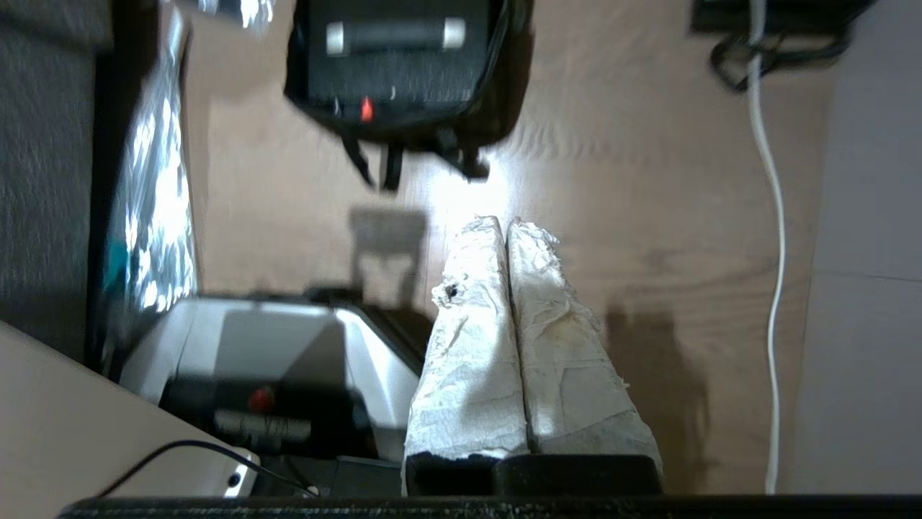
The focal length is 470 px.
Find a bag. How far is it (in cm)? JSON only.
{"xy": [405, 78], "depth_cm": 64.4}
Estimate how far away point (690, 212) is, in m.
0.735
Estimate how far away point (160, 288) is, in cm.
82.9
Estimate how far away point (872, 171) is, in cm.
59.8
